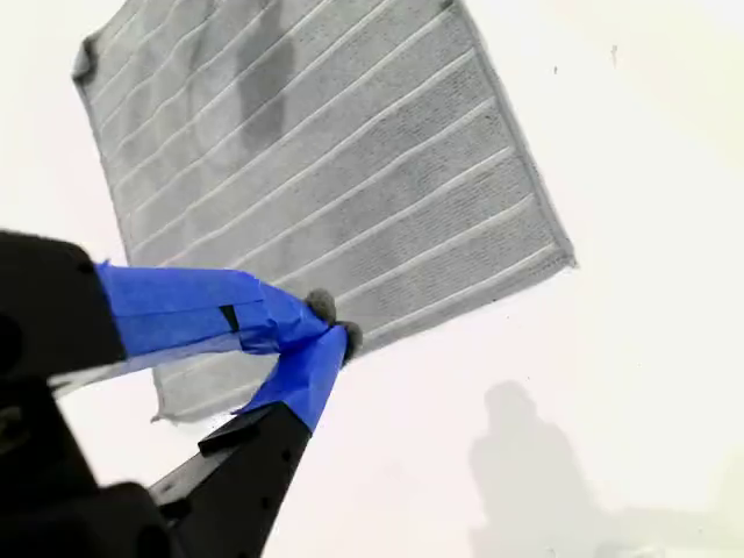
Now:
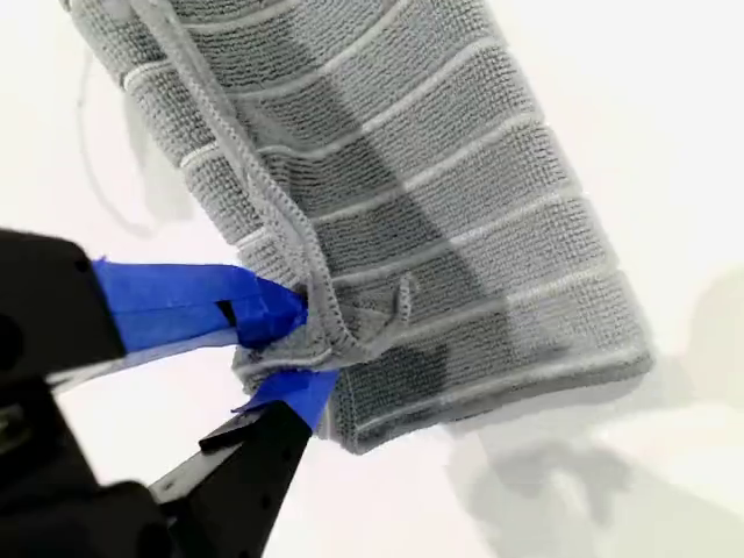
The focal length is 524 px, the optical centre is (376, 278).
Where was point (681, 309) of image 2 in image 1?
[363, 376]
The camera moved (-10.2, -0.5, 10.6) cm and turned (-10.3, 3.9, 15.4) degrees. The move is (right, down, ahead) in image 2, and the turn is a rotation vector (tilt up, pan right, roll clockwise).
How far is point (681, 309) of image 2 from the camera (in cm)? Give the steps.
In image 1: (363, 376)
Lens distortion: small
Without the rotation = (363, 376) rotated by (10.3, -3.9, -15.4) degrees = (342, 287)
Disparity in x = 342 - 681 = -339 px
Pixels from centre = 342 - 376 = -34 px
Depth = (focal length · move right - pixels from centre · move ahead) / disparity = (524 · (-10.2) - (-34) · 10.6) / (-339) = (-5344.8 - (-360.4)) / (-339) = -4984.4 / (-339) = 14.7 cm
